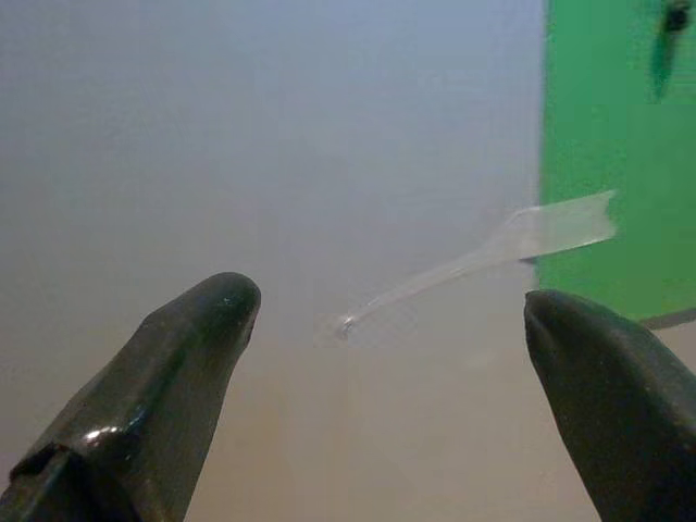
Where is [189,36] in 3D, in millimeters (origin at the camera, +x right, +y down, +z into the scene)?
(-103, -142, 279)

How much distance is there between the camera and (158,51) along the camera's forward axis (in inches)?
11.02

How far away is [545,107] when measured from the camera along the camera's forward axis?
13.20 inches

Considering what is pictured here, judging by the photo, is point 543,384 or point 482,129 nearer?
point 543,384

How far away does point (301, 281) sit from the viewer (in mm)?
353

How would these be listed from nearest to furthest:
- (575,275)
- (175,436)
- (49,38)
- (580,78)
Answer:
1. (175,436)
2. (49,38)
3. (580,78)
4. (575,275)

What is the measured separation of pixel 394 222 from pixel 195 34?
0.188 meters

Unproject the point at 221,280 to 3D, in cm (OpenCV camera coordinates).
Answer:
(-2.8, 0.4, 9.5)

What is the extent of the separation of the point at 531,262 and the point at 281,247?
0.708 feet

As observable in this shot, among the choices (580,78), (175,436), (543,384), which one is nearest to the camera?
(175,436)

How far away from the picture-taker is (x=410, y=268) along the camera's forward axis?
367 mm

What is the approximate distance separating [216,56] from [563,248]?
1.033ft

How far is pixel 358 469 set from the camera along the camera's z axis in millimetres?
437

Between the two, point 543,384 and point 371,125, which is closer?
point 543,384

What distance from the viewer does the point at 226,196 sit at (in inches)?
12.59

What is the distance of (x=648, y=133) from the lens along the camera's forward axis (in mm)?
358

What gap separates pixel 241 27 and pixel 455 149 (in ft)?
0.561

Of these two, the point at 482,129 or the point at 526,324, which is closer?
the point at 526,324

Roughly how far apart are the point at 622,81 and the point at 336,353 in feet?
1.029

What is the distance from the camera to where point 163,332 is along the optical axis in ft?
0.233

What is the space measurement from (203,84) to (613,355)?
29.2cm

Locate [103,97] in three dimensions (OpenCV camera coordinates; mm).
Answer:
(-160, -105, 285)

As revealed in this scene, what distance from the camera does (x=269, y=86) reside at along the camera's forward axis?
11.73 inches
